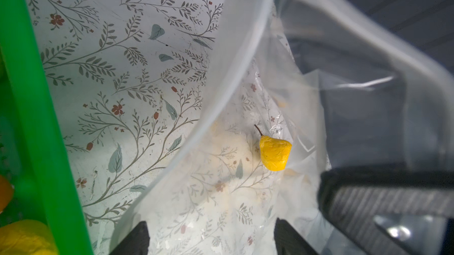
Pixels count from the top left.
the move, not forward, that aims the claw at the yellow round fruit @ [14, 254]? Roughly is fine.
Left 13 cm, then down 3 cm
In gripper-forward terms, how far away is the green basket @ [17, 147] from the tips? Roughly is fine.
Around 8 cm
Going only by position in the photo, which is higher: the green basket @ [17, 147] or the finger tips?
The green basket @ [17, 147]
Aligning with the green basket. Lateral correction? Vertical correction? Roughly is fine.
Left 18 cm, then up 1 cm
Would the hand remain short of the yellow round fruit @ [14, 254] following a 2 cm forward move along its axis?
No
